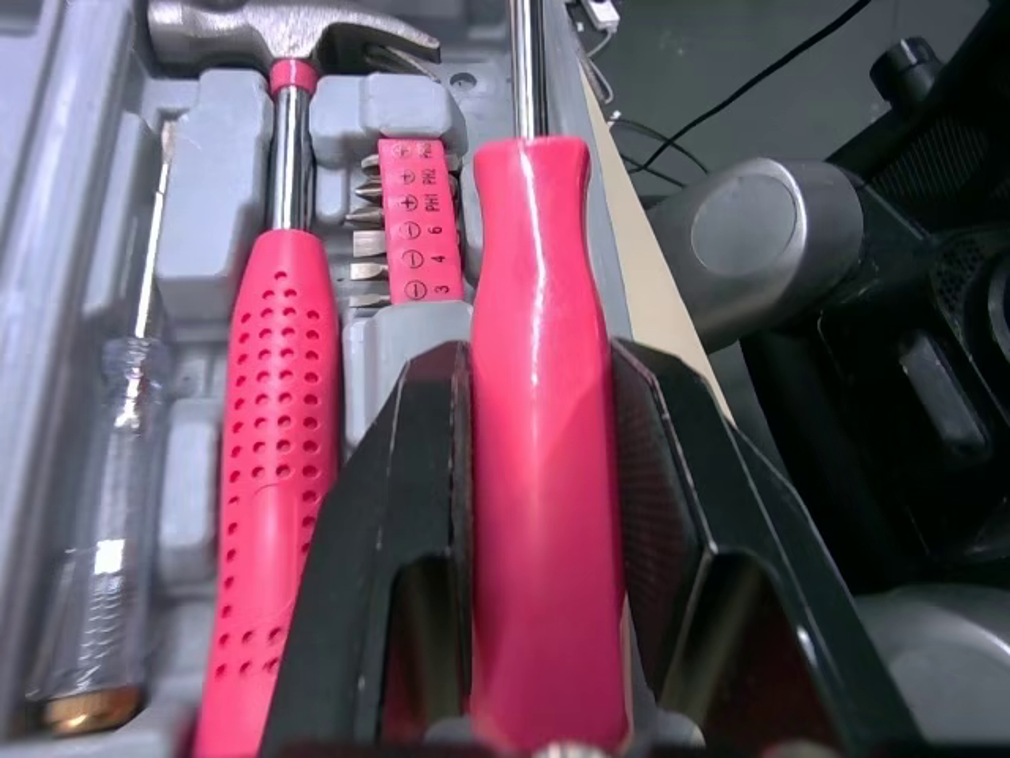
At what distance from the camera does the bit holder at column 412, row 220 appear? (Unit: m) Somewhere near 0.121 meters.
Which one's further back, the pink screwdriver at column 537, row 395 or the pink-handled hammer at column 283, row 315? The more distant is the pink-handled hammer.
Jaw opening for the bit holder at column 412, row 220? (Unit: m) Around 0.014 meters across.
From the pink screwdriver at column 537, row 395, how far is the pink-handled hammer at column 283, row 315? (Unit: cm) The distance is about 5.1 centimeters.
